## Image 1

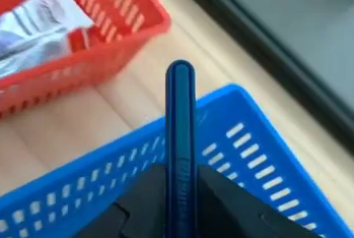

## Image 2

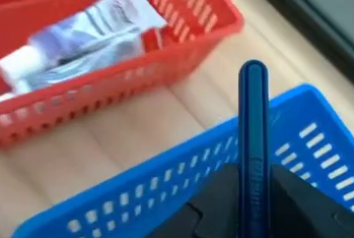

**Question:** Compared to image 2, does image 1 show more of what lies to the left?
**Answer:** no

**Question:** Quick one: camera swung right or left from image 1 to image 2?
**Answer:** left

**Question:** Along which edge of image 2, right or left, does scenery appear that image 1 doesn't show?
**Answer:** left

